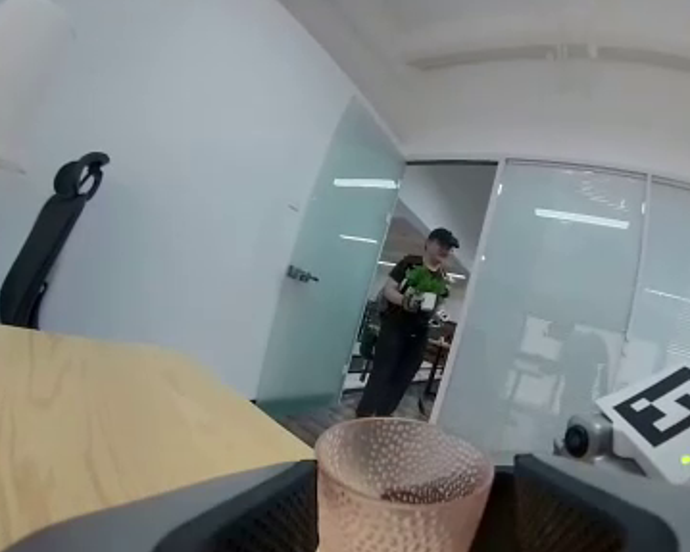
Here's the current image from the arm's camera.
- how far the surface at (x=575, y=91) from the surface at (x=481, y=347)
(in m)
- 2.249 meters
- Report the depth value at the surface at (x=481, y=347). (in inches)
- 68.2 inches
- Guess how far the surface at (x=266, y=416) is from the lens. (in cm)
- 35.6 centimeters
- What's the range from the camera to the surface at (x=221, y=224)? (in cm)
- 154.2 centimeters
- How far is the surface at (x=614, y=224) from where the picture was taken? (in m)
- 1.386 meters
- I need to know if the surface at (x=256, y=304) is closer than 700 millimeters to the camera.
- no
